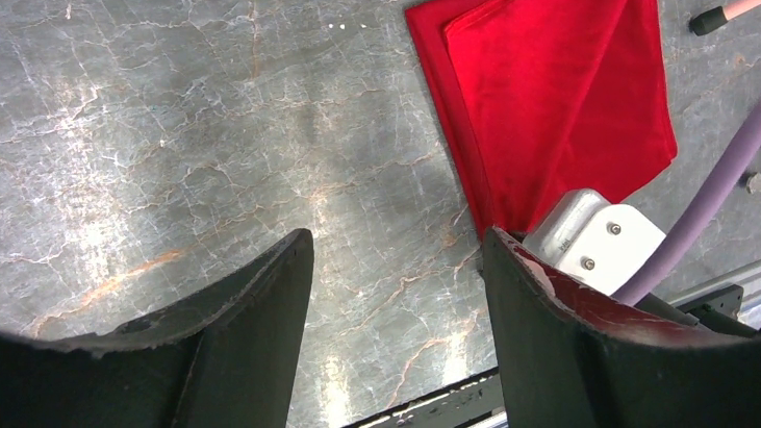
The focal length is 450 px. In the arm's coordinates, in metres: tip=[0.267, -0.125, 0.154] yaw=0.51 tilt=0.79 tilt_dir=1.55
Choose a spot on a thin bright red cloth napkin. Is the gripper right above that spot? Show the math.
Thin bright red cloth napkin: pixel (536, 42)
Where the gripper would land: (288, 164)
Offset right in the image ≈ 0.188 m
Offset up in the image ≈ 0.077 m
Image right, in the arm's axes = (cos(yaw), sin(yaw)) = (cos(0.51), sin(0.51)) = (0.873, 0.488)
Image up, in the arm's axes = (-sin(yaw), cos(yaw)) = (-0.488, 0.873)
Move = offset right · image right + offset up · image up = 0.188 · (0.873, 0.488) + 0.077 · (-0.488, 0.873) = (0.127, 0.159) m
Goal = tip + move = (0.267, -0.125) + (0.127, 0.159) = (0.394, 0.034) m
Length of the move = √(0.127² + 0.159²) = 0.203 m
Lined up (within 0.02 m)? 0.203 ≥ 0.02, so no
